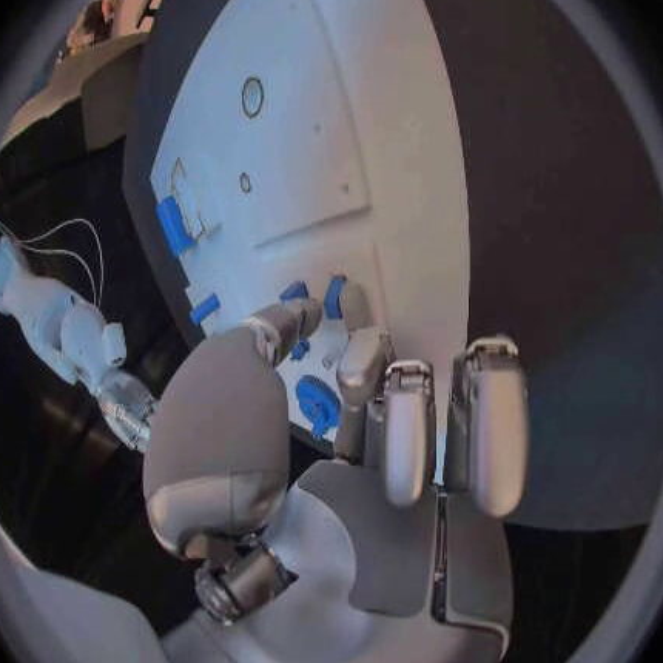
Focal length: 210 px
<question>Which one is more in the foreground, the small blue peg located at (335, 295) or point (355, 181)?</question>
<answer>The small blue peg located at (335, 295) and point (355, 181) differ in depth, and the closer of them is point (355, 181).</answer>
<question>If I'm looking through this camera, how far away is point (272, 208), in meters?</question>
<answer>Point (272, 208) has a depth from the camera of 0.134 m.</answer>
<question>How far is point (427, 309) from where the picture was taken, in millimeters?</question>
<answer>Point (427, 309) appears at a camera distance of 119 mm.</answer>
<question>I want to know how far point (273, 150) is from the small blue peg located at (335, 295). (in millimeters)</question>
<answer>The real-world distance between point (273, 150) and the small blue peg located at (335, 295) is approximately 86 mm.</answer>
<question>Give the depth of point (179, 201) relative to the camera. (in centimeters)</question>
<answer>From where the picture was taken, point (179, 201) is about 18.5 cm away.</answer>
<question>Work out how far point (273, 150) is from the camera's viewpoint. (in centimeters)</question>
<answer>Looking through the camera, point (273, 150) is about 11.1 cm away.</answer>
